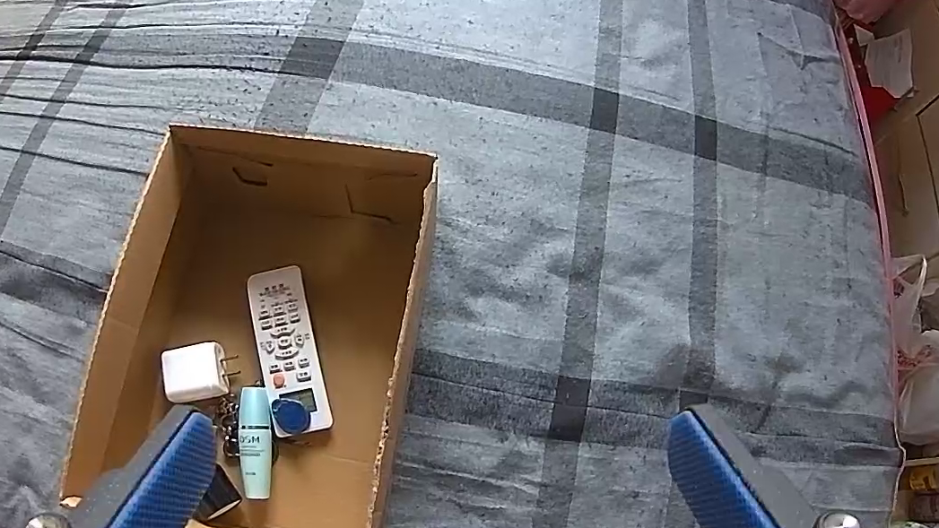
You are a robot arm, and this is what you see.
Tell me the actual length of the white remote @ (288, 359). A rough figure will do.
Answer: The longest measurement of the white remote @ (288, 359) is around 11cm.
